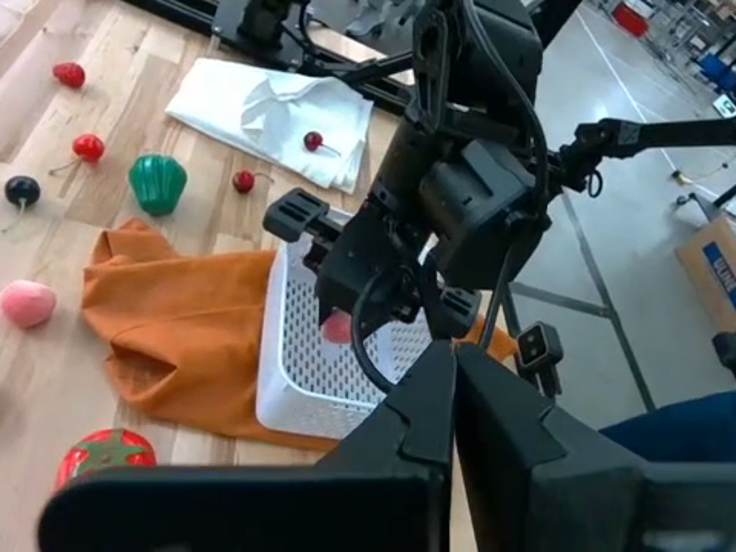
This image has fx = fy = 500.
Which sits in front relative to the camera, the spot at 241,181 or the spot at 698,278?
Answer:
The spot at 241,181
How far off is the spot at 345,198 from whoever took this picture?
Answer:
0.634 meters
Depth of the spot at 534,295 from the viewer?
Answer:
2.208 meters
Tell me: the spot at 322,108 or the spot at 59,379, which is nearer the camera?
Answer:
The spot at 59,379
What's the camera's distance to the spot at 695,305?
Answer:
2.884 meters
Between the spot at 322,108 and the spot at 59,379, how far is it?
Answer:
0.488 meters
